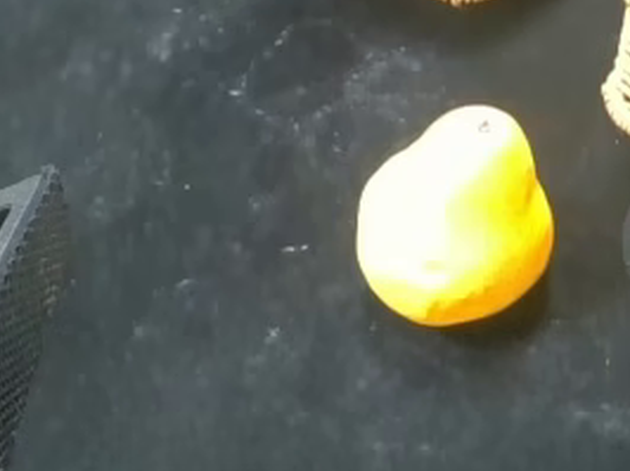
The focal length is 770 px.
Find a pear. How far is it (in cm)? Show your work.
Location: (455, 230)
Opposite edges: (357, 251), (543, 188)
Size in the image = sqrt((543 - 357)**2 + (251 - 188)**2) = 196 px
Actual size ~ 7.0 cm
Depth = focal length * actual size / size in the image = 770 * 7.0 / 196 = 27.5 cm
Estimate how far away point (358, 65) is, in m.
0.386
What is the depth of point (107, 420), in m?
0.315
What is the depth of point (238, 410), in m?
0.304
